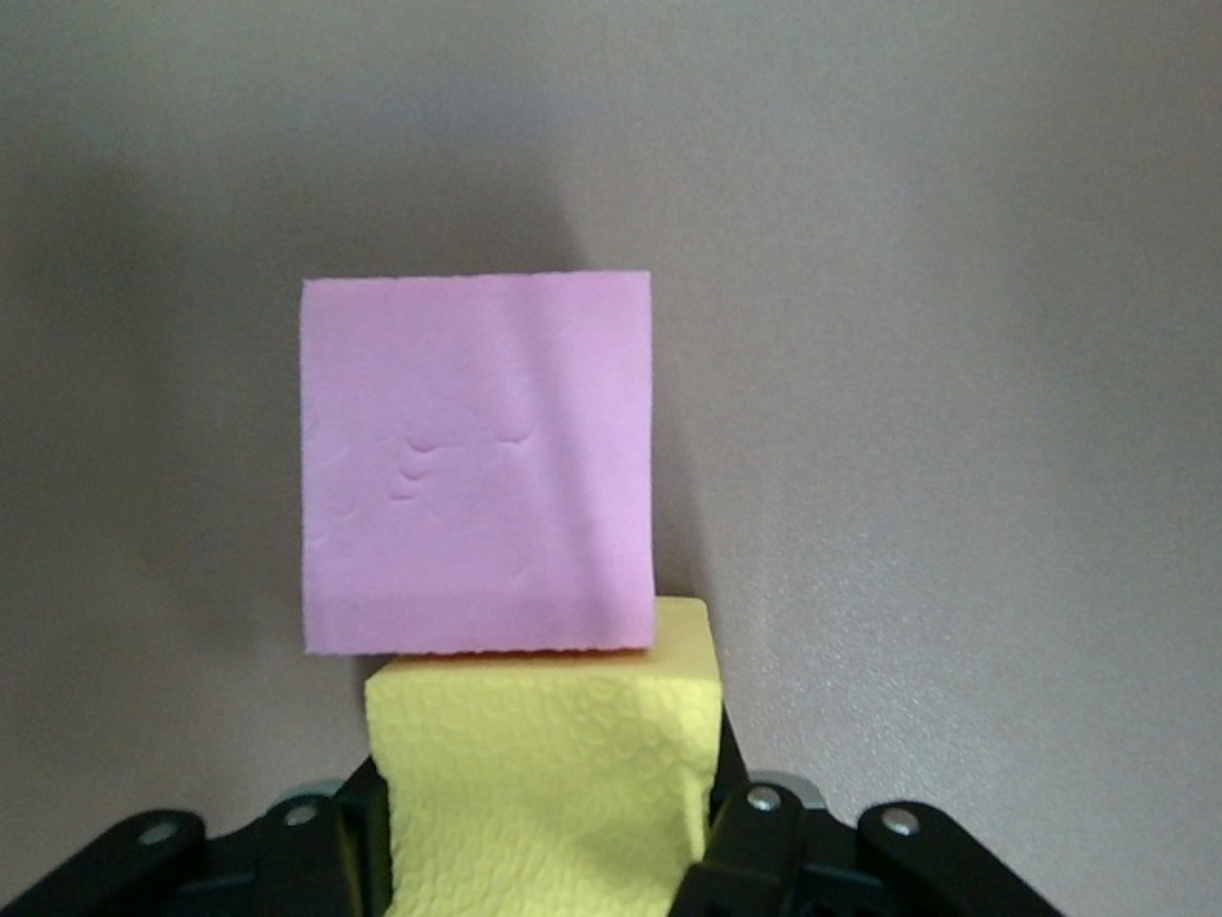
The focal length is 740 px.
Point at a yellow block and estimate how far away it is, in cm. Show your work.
Position in the image: (548, 778)
Opposite edges: (389, 788), (717, 750)
Apparent size = √((717 − 389)² + (788 − 750)²) = 330 px
Physical size ≈ 5.5 cm
Depth = focal length × physical size / apparent size = 740 × 5.5 / 330 = 12.3 cm
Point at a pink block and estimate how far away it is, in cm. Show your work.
Position in the image: (478, 405)
Opposite edges: (475, 277), (479, 649)
Apparent size = √((479 − 475)² + (649 − 277)²) = 372 px
Physical size ≈ 6.4 cm
Depth = focal length × physical size / apparent size = 740 × 6.4 / 372 = 12.7 cm
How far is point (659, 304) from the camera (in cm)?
18.4
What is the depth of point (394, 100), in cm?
18.6
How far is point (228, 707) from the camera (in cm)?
18.6
